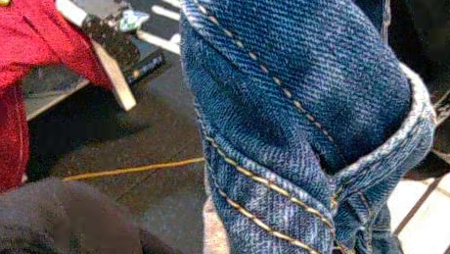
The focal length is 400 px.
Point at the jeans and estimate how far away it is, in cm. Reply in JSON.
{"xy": [288, 180], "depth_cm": 7.7}
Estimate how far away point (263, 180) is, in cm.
7.7
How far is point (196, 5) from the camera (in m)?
0.077
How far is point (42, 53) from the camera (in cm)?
102.3
